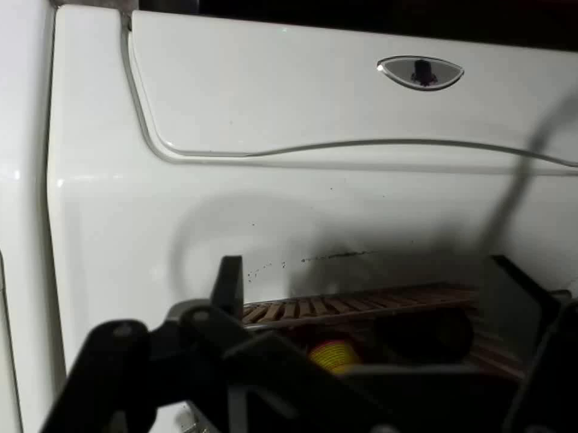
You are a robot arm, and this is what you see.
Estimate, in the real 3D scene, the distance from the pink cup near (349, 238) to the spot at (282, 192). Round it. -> not found
What depth does the camera see the slatted basket near (349, 306) at? No need to be exact. -> about 406mm
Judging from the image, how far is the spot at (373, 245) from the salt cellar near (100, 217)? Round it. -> salt cellar not visible
